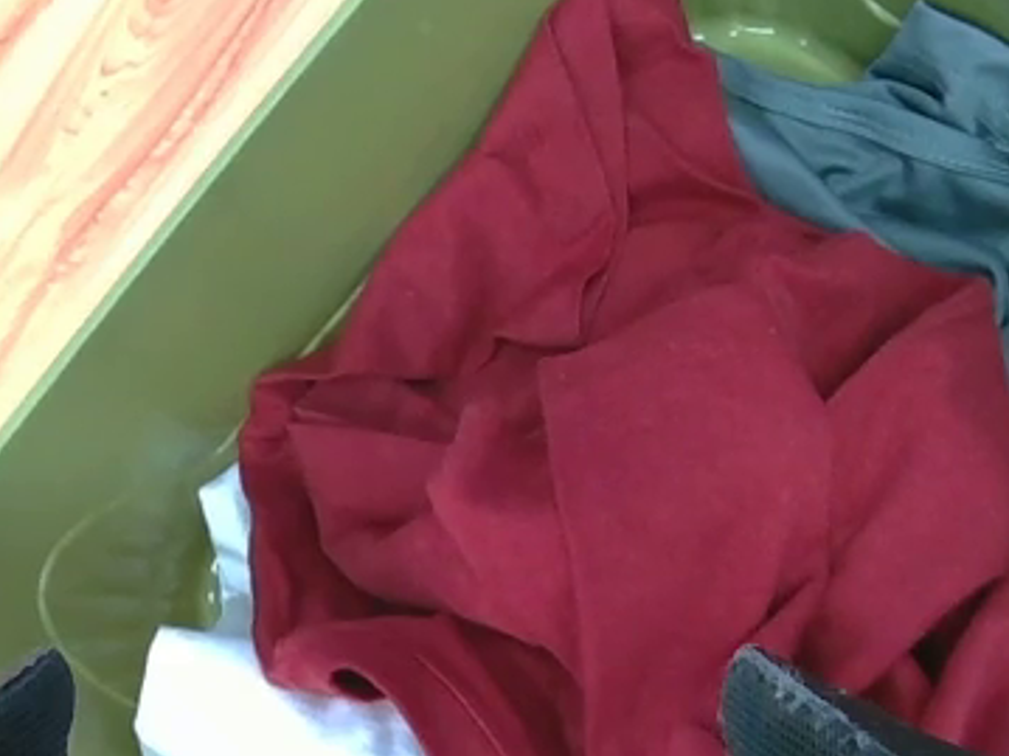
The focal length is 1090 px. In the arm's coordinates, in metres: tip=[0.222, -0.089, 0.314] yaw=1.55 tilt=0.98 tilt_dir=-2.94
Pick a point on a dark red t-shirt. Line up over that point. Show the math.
Dark red t-shirt: pixel (628, 425)
Where the gripper would land: (576, 644)
Error right in the picture ~ 0.014 m
Error up in the picture ~ 0.057 m
Picture right, in the arm's axes = (cos(yaw), sin(yaw)) = (cos(1.55), sin(1.55)) = (0.021, 1.000)
Picture up, in the arm's axes = (-sin(yaw), cos(yaw)) = (-1.000, 0.021)
Move = error right * picture right + error up * picture up = 0.014 * (0.021, 1.000) + 0.057 * (-1.000, 0.021) = (-0.057, 0.015) m
Target = tip + move = (0.222, -0.089) + (-0.057, 0.015) = (0.165, -0.074) m
Length of the move = sqrt((-0.057)**2 + 0.015**2) = 0.059 m
Already lined up (within 0.02 m)? 0.059 >= 0.02, so no
